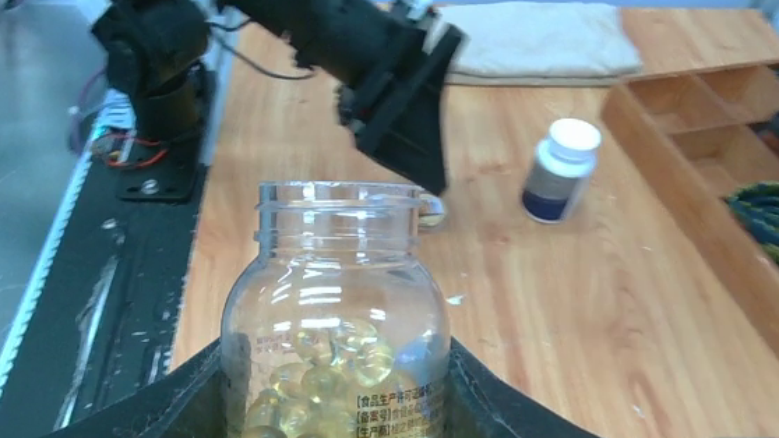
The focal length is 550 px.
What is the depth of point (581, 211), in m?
0.515
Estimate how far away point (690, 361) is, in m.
0.424
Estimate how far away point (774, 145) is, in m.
0.499
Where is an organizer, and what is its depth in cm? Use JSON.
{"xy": [687, 127], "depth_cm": 57.9}
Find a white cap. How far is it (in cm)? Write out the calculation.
Location: (575, 140)
Edge pixels: (549, 139), (601, 139)
Size in pixels = 601 - 549 = 52 px
True size ~ 4.2 cm
Distance = focal length * true size / size in pixels = 550 * 4.2 / 52 = 44.4 cm
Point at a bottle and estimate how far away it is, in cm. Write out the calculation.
Location: (335, 328)
Edge pixels: (225, 398), (443, 398)
Size in pixels = 443 - 225 = 218 px
True size ~ 4.4 cm
Distance = focal length * true size / size in pixels = 550 * 4.4 / 218 = 11.1 cm
